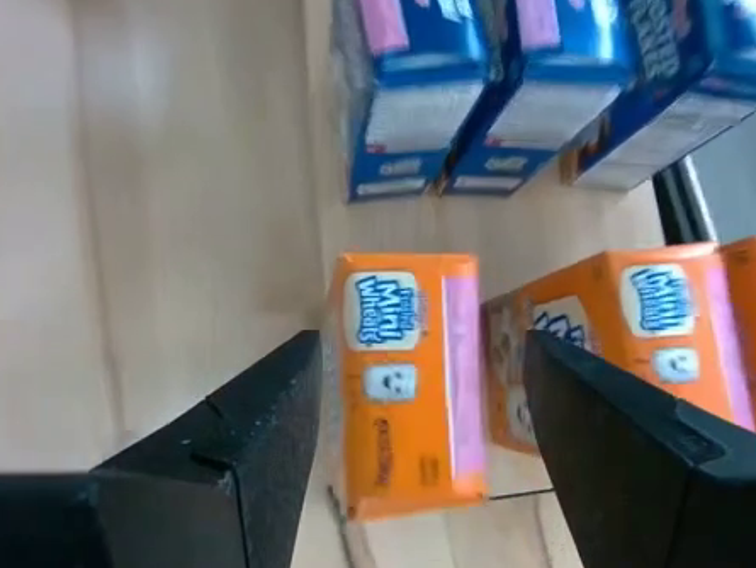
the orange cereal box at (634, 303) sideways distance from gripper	Right by 7 centimeters.
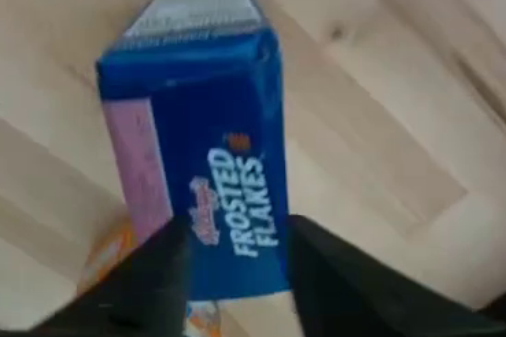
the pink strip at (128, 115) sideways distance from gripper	Left by 3 centimeters.
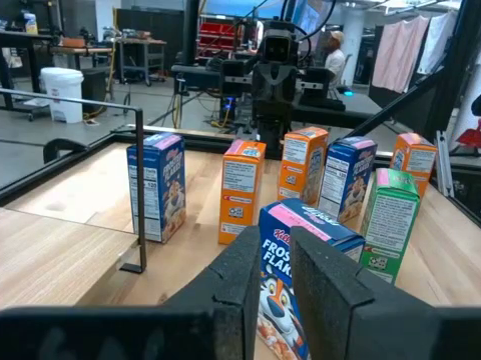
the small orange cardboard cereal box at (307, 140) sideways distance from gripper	Right by 8 centimeters.
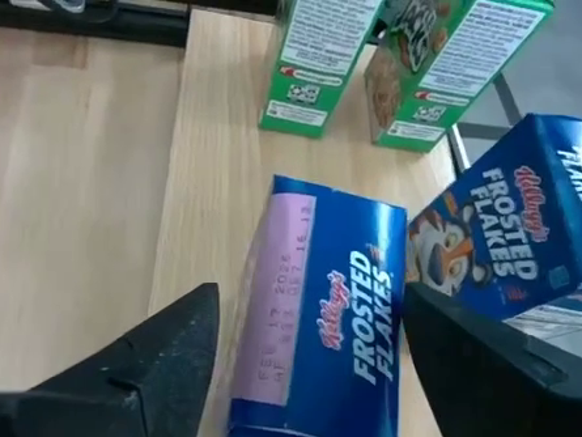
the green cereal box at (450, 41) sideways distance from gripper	Right by 7 centimeters.
